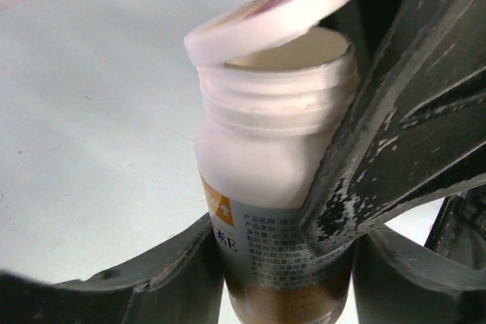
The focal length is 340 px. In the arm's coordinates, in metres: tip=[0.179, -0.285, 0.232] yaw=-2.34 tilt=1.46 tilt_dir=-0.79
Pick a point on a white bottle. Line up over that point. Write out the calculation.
White bottle: at (263, 162)
Going straight down, the gripper lands at: (288, 213)
Gap right in the image ≈ -0.014 m
Gap up in the image ≈ -0.022 m, after correcting for the viewing angle (in raw pixels, the point is above the landing spot)
Image right, in the arm's axes = (cos(yaw), sin(yaw)) = (cos(-2.34), sin(-2.34)) = (-0.696, -0.718)
Image up, in the arm's axes = (-sin(yaw), cos(yaw)) = (0.718, -0.696)
Move = gap right * image right + gap up * image up = -0.014 * (-0.696, -0.718) + (-0.022) * (0.718, -0.696) = (-0.006, 0.025) m
Goal = tip + move = (0.179, -0.285) + (-0.006, 0.025) = (0.173, -0.260) m
Length of the move = sqrt((-0.006)^2 + 0.025^2) = 0.026 m
Already lined up (within 0.02 m)? 0.026 >= 0.02, so no
